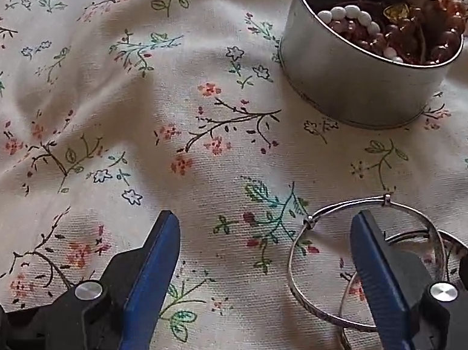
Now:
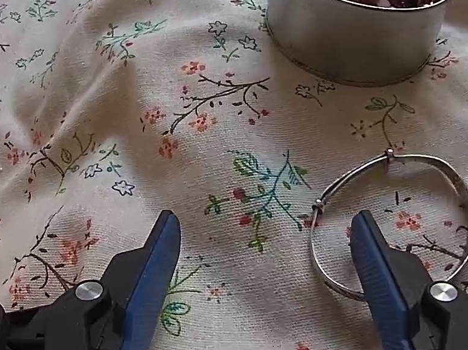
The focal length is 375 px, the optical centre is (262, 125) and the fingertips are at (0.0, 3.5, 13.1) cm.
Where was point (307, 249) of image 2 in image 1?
[307, 273]
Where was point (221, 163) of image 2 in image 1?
[233, 187]
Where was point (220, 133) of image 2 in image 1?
[234, 158]
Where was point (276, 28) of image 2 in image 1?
[288, 61]
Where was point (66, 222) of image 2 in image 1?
[76, 225]
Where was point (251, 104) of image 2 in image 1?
[263, 134]
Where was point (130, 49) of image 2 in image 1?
[149, 61]
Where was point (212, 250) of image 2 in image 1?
[218, 266]
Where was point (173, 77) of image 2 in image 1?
[189, 95]
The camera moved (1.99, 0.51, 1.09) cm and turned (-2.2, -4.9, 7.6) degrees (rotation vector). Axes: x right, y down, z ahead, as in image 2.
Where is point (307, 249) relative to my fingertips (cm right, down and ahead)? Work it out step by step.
Match in image 1: (307, 273)
Lens distortion: large, but it has little effect on this depth
With the camera's turn undone = (307, 273) rotated by (2.2, 4.9, -7.6) degrees = (357, 250)
Parallax in x = 357 - 307 = 50 px
Pixels from centre = 357 - 262 = 95 px
Depth = (focal length · move right - pixels from centre · move ahead) / parallax = (375 · 1.99 - 95 · 1.09) / 50 = (746.25 - 103.55) / 50 = 642.7 / 50 = 12.9 cm
Right of the camera ≈ 1.6 cm
Down from the camera ≈ 4.5 cm
From the fingertips = (right, down, depth) - fingertips = (1.6, 4.5, 12.9) - (0.0, 3.5, 13.1) = (1.6, 1.0, -0.2) cm
Between the fingers? yes
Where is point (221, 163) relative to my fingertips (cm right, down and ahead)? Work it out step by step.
Match in image 1: (233, 187)
Lens distortion: small
With the camera's turn undone = (233, 187) rotated by (2.2, 4.9, -7.6) degrees = (273, 173)
Parallax in x = 273 - 221 = 52 px
Pixels from centre = 273 - 262 = 11 px
Depth = (focal length · move right - pixels from centre · move ahead) / parallax = (375 · 1.99 - 11 · 1.09) / 52 = (746.25 - 11.99) / 52 = 734.26 / 52 = 14.1 cm
Right of the camera = (x - centre x) · depth / focal length = (221 - 262) · 14.1 / 375 = -1.5 cm
Down from the camera = (y - centre y) · depth / focal length = (163 - 125) · 14.1 / 375 = 1.4 cm
From the fingertips = (right, down, depth) - fingertips = (-1.5, 1.4, 14.1) - (0.0, 3.5, 13.1) = (-1.5, -2.1, 1.0) cm
Between the fingers? no
